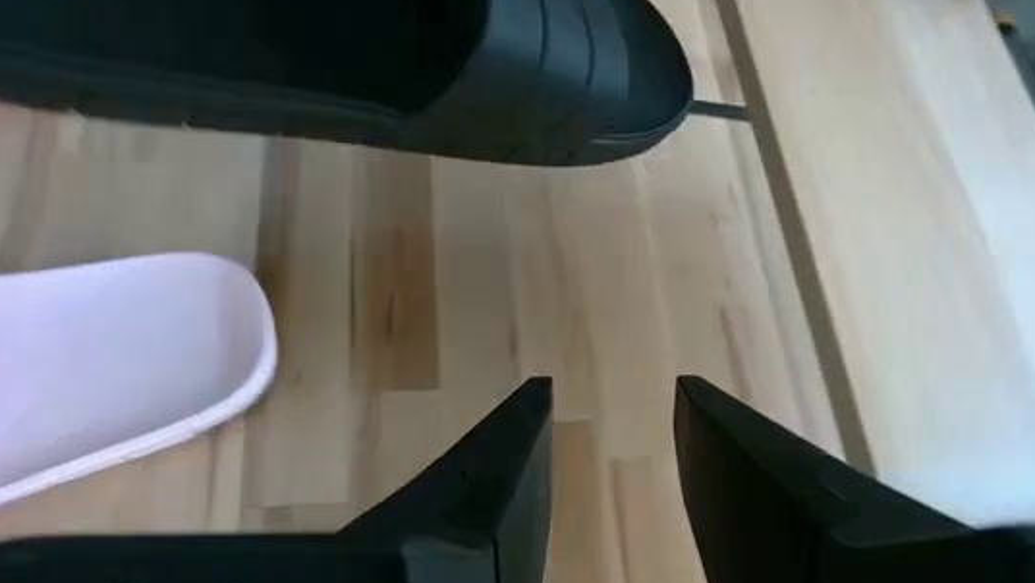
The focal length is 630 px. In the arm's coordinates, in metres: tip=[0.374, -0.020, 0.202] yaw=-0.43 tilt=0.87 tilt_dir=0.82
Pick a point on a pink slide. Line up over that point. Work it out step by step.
Pink slide: pixel (103, 358)
Spot straight below the gripper: (428, 522)
Gap right in the picture ≈ -0.138 m
Gap up in the picture ≈ 0.051 m
Picture right, in the arm's axes = (cos(yaw), sin(yaw)) = (cos(-0.43), sin(-0.43)) = (0.909, -0.417)
Picture up, in the arm's axes = (-sin(yaw), cos(yaw)) = (0.417, 0.909)
Move = gap right · picture right + gap up · picture up = -0.138 · (0.909, -0.417) + 0.051 · (0.417, 0.909) = (-0.104, 0.104) m
Goal = tip + move = (0.374, -0.020) + (-0.104, 0.104) = (0.270, 0.084) m
Distance to move = √((-0.104)² + 0.104²) = 0.147 m
Lined up already (within 0.02 m)? 0.147 ≥ 0.02, so no
